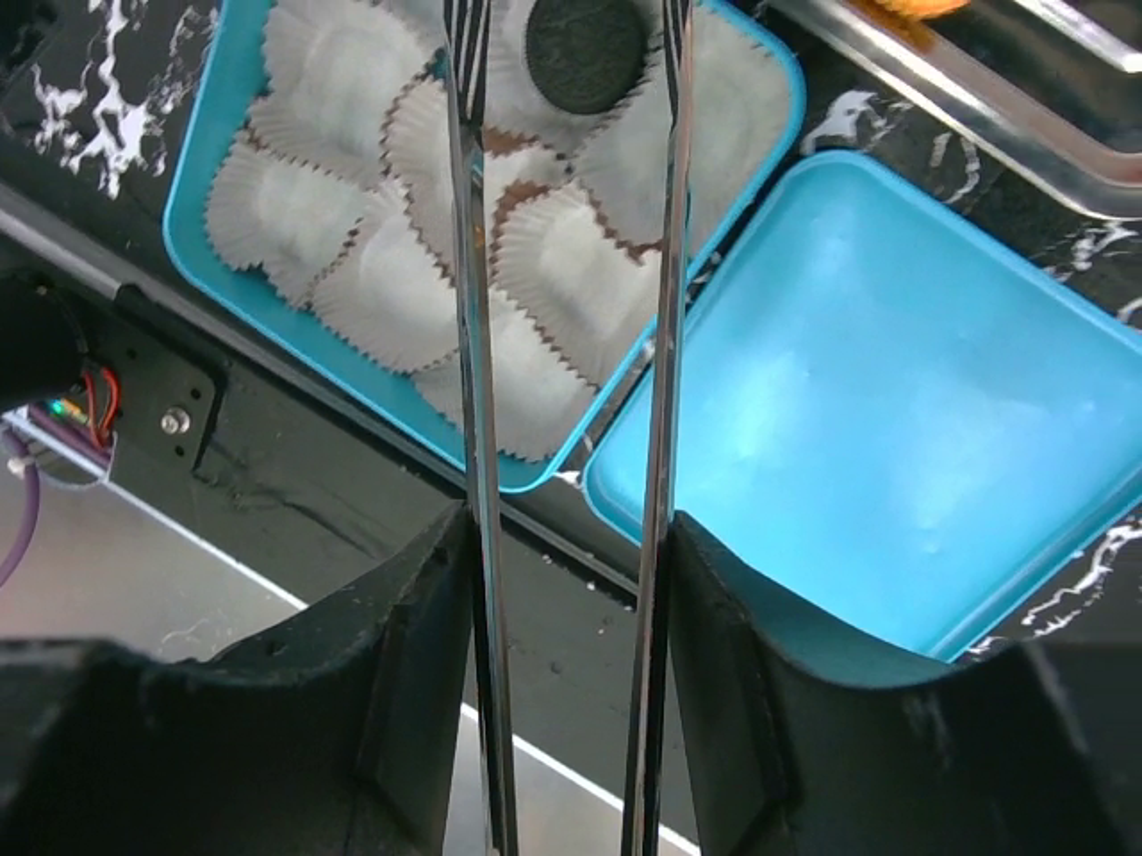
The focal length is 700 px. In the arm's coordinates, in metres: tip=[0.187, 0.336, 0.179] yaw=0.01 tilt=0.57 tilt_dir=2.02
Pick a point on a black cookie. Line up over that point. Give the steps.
Black cookie: pixel (584, 45)
Spot straight below the gripper: (676, 350)
Error right in the picture ≈ -0.035 m
Error up in the picture ≈ 0.114 m
Picture right, in the arm's axes = (cos(yaw), sin(yaw)) = (cos(0.01), sin(0.01)) = (1.000, 0.010)
Picture up, in the arm's axes = (-sin(yaw), cos(yaw)) = (-0.010, 1.000)
Move = error right × picture right + error up × picture up = -0.035 × (1.000, 0.010) + 0.114 × (-0.010, 1.000) = (-0.036, 0.114) m
Target = tip + move = (0.187, 0.336) + (-0.036, 0.114) = (0.151, 0.450) m
Distance to move = √((-0.036)² + 0.114²) = 0.120 m
Already lined up (within 0.02 m)? 0.120 ≥ 0.02, so no
